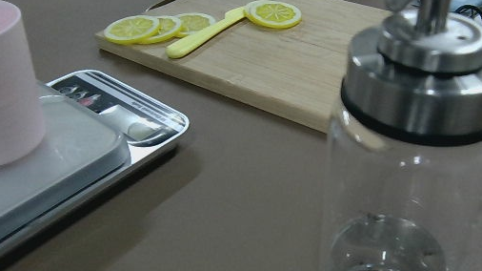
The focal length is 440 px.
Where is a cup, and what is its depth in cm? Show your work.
Location: (21, 128)
Edges: (20, 14), (20, 157)
Apparent span = 157 - 14 = 143 px
Actual span: about 8.8 cm
Distance = focal length * actual span / apparent span = 440 * 8.8 / 143 = 27.1 cm
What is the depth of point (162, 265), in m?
0.267
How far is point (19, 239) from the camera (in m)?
0.258
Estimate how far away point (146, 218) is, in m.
0.294
